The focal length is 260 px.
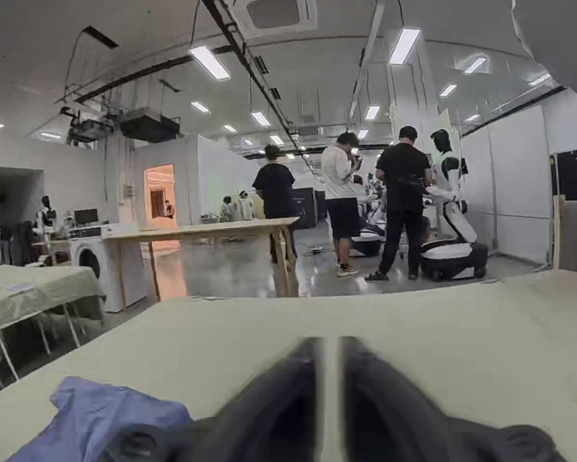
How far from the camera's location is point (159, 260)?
208.50 inches

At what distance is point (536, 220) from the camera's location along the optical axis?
1.946 metres

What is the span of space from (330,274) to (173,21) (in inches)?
203.87

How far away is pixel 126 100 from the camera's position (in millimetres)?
6106

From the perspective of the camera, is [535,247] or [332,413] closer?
[332,413]

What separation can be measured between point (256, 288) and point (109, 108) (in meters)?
6.580

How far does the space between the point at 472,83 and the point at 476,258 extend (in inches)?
278.62

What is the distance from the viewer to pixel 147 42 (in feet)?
13.312

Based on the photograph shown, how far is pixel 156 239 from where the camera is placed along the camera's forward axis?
6.656 ft

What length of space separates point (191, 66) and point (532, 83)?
10248 millimetres

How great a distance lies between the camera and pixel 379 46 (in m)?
5.331

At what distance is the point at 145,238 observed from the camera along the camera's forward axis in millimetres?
2029

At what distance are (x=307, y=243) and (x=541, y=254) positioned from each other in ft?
14.173

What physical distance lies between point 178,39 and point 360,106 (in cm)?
559.5

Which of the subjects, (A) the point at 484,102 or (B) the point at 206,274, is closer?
(B) the point at 206,274

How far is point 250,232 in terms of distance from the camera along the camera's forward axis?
1.911 metres

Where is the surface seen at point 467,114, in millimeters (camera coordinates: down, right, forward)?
(-3968, 5893, 6883)

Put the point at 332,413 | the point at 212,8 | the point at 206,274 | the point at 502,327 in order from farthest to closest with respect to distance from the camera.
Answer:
the point at 206,274 > the point at 212,8 > the point at 502,327 > the point at 332,413

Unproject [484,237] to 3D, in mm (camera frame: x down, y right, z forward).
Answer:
(114, 2703, 2985)

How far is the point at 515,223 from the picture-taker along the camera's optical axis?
230.6cm

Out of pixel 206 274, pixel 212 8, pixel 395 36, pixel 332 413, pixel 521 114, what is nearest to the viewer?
pixel 332 413

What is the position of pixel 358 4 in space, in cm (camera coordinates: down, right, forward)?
(-454.0, 120.2, 387.2)

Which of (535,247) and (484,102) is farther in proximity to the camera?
(484,102)
